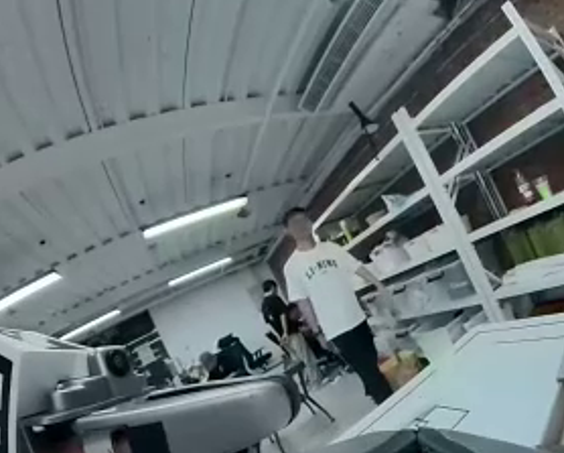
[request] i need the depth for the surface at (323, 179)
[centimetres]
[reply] 432.6
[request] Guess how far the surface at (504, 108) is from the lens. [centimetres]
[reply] 177.2
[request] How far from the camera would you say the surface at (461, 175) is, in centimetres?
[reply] 179.5
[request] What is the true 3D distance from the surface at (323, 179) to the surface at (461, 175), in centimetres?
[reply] 261.3
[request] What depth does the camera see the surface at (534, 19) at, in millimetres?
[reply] 1419
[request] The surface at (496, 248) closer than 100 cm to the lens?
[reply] No.
